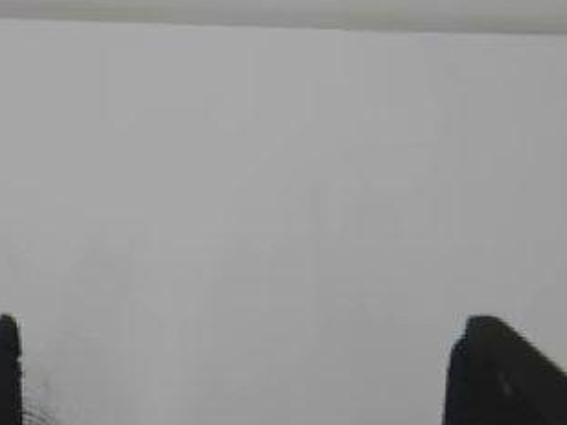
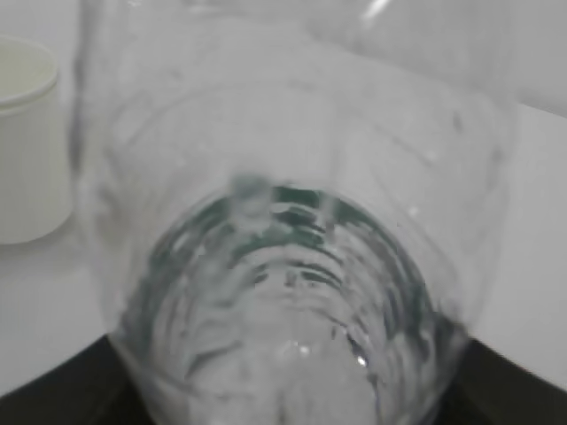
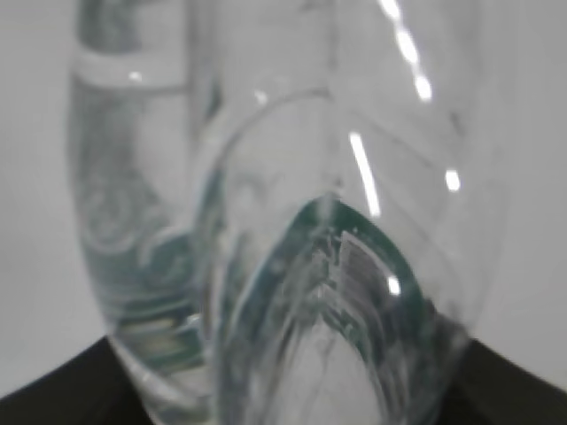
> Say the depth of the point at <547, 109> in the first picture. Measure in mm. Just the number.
548
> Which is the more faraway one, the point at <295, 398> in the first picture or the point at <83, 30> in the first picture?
point at <83, 30> in the first picture
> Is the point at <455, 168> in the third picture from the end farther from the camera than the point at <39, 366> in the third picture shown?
Yes
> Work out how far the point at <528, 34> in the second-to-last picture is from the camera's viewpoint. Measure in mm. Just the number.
399
